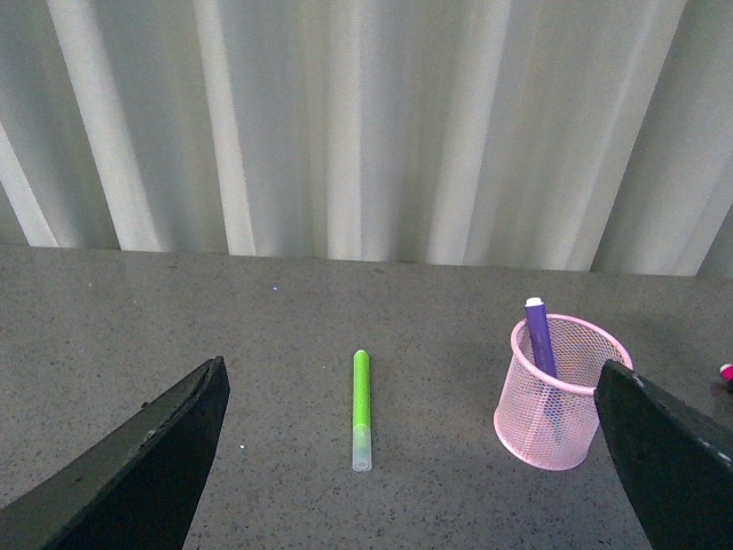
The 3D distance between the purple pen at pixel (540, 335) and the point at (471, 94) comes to thirty-one centimetres.
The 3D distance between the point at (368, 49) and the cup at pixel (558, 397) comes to forty centimetres.
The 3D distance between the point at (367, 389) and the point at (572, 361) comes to nineteen centimetres.
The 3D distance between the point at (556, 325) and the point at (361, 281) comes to twenty-nine centimetres.
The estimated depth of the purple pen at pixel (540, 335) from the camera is thirty-seven centimetres.
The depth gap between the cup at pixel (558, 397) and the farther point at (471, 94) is twenty centimetres.
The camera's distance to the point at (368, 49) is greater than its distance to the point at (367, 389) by seven centimetres.
